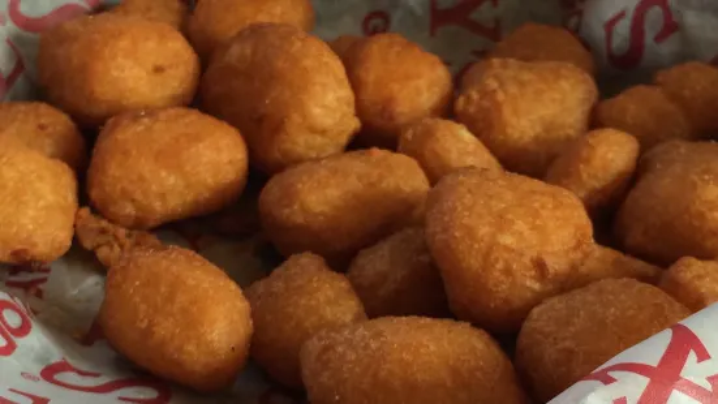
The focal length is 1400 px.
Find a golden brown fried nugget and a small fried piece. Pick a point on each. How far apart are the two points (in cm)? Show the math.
Golden brown fried nugget: pixel (342, 202), depth ≈ 30.1 cm
Small fried piece: pixel (503, 244), depth ≈ 27.4 cm
Gap across the image ≈ 3.3 cm
Depth gap = 30.1 − 27.4 = 2.7 cm
Distance = √(gap across the image² + depth gap²) = √(3.3² + 2.7²) = 4.3 cm
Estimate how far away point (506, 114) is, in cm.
32.4
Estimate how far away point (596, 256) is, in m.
0.28
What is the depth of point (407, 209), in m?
0.30
